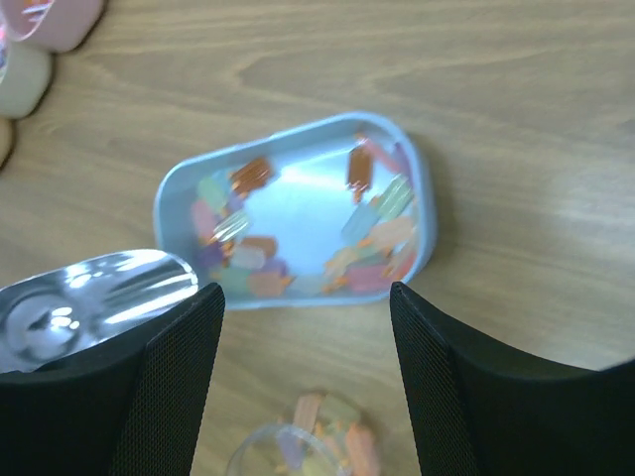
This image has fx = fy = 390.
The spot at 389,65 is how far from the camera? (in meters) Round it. About 0.24 m from the camera.
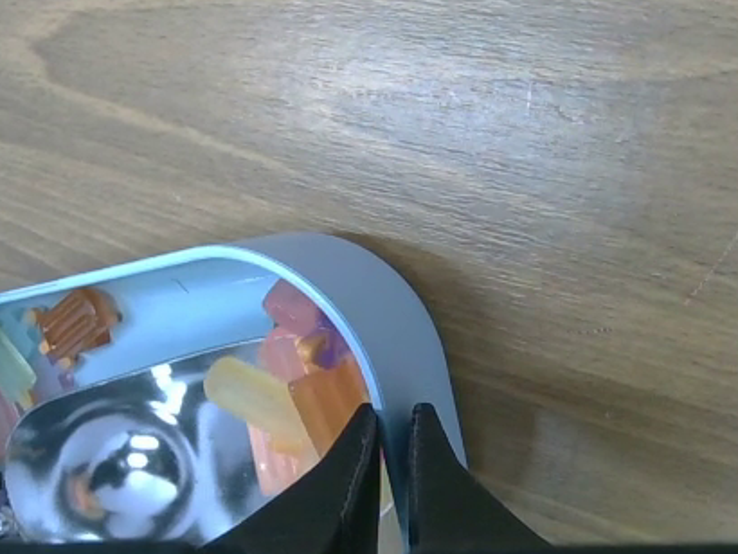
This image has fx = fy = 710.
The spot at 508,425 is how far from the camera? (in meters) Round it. About 0.17 m from the camera.
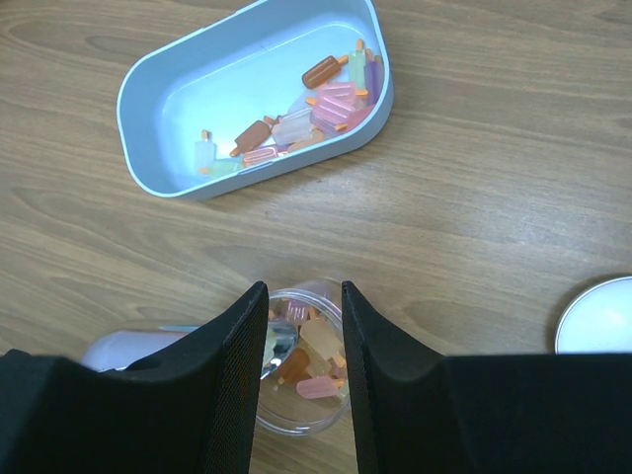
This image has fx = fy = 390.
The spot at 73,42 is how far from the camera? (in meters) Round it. About 0.34 m from the camera.
